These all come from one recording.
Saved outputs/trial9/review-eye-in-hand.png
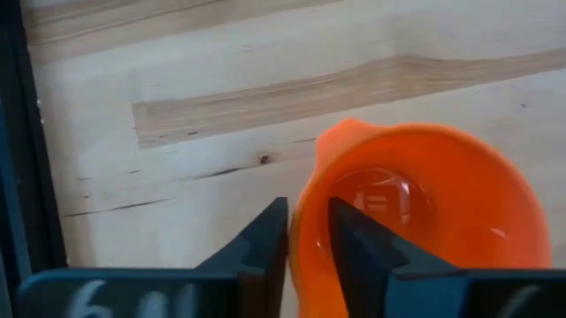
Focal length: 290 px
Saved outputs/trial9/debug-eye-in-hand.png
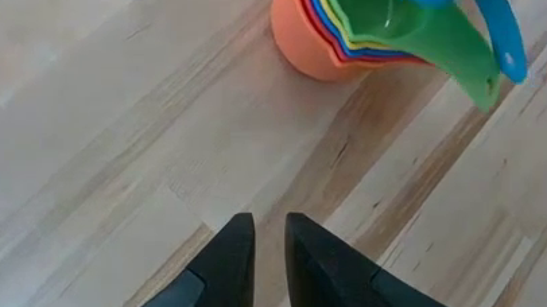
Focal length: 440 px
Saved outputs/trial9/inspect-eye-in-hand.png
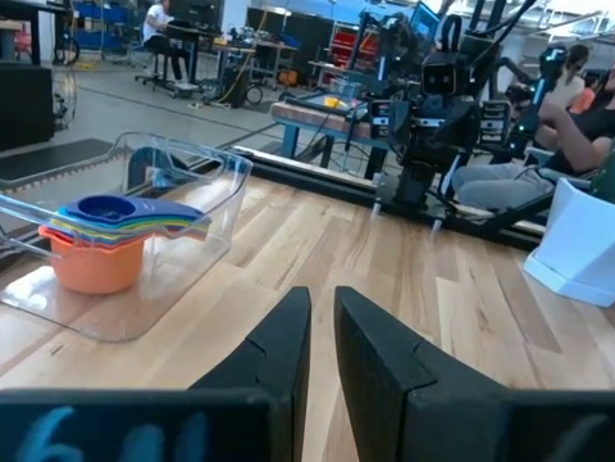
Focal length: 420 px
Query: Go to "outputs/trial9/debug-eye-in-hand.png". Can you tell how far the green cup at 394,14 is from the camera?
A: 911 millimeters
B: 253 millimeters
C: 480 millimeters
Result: B
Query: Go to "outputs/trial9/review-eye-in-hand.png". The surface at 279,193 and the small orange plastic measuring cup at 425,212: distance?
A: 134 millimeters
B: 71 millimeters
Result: B
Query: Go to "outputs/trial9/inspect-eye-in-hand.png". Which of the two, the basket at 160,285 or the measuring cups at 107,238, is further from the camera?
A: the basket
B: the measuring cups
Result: A
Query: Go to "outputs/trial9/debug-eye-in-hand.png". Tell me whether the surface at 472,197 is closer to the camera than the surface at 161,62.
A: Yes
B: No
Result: B
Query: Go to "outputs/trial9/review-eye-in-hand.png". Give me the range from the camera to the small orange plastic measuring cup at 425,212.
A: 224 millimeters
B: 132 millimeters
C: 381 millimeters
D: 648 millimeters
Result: B
